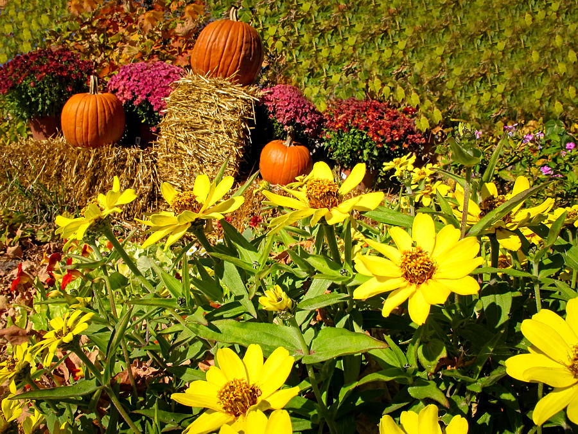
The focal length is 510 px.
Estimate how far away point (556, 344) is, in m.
0.764
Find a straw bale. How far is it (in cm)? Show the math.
Pixel: (203, 128)
Edge pixels: (167, 180), (234, 84)
Apparent size = sqrt((234 - 167)^2 + (180 - 84)^2) = 117 px
True size ≈ 48.1 cm
Depth = focal length * true size / apparent size = 510 * 48.1 / 117 = 209.7 cm
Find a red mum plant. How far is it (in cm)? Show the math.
Pixel: (370, 132)
Edge pixels: (325, 128), (424, 137)
Apparent size = sqrt((424 - 325)^2 + (137 - 128)^2) = 99 px
True size ≈ 42.7 cm
Depth = focal length * true size / apparent size = 510 * 42.7 / 99 = 220.0 cm
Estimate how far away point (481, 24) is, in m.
2.718
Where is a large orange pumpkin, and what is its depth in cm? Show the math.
Pixel: (228, 51)
Edge pixels: (193, 46), (262, 56)
Apparent size = sqrt((262 - 193)^2 + (56 - 46)^2) = 70 px
True size ≈ 31.4 cm
Depth = focal length * true size / apparent size = 510 * 31.4 / 70 = 228.8 cm
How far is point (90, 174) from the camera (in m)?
2.000
